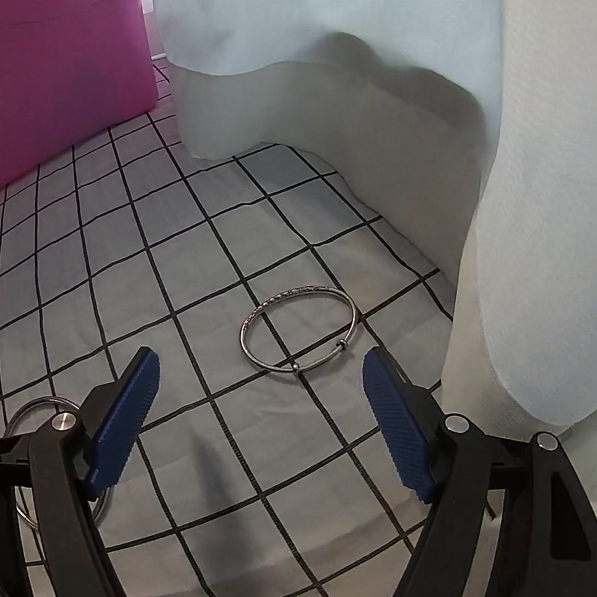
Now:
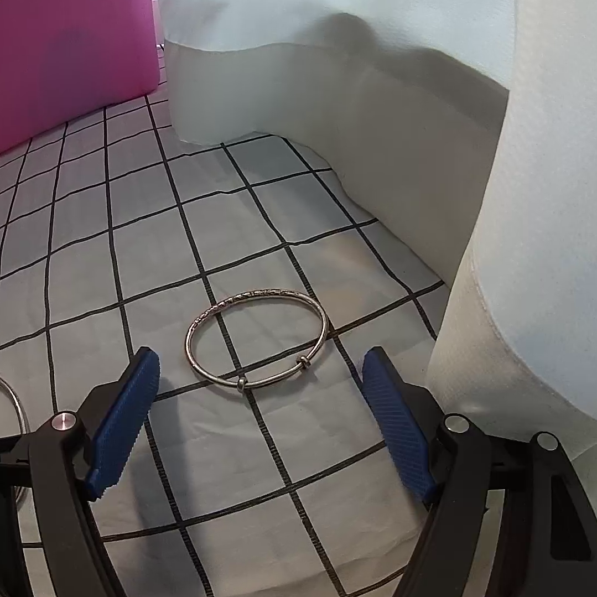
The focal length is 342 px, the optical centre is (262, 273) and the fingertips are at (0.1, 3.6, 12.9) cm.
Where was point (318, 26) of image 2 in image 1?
[317, 45]
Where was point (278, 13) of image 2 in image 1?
[280, 35]
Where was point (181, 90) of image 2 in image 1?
[191, 111]
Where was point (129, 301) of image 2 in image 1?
[181, 312]
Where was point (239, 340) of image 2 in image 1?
[285, 333]
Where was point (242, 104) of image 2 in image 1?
[251, 120]
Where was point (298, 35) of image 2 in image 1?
[299, 53]
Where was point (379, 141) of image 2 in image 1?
[381, 149]
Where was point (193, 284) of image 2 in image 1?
[236, 289]
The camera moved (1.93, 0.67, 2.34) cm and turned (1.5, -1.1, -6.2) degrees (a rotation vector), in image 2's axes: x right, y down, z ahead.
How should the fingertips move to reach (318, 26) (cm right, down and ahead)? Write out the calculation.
Match in image 1: (317, 45)
Lens distortion: too large to triangulate
Estimated depth ≈ 14.8 cm
Right of the camera ≈ 3.0 cm
Down from the camera ≈ -13.4 cm
Offset = (right, down, depth) − fingertips = (3.0, -13.4, 14.8) − (0.1, 3.6, 12.9) = (2.9, -17.0, 1.9) cm
Between the fingers? no
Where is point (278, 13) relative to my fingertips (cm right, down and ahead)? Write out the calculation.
Match in image 1: (280, 35)
Lens distortion: too large to triangulate
Estimated depth ≈ 14.1 cm
Right of the camera ≈ 0.8 cm
Down from the camera ≈ -13.7 cm
Offset = (right, down, depth) − fingertips = (0.8, -13.7, 14.1) − (0.1, 3.6, 12.9) = (0.7, -17.3, 1.2) cm
Between the fingers? no
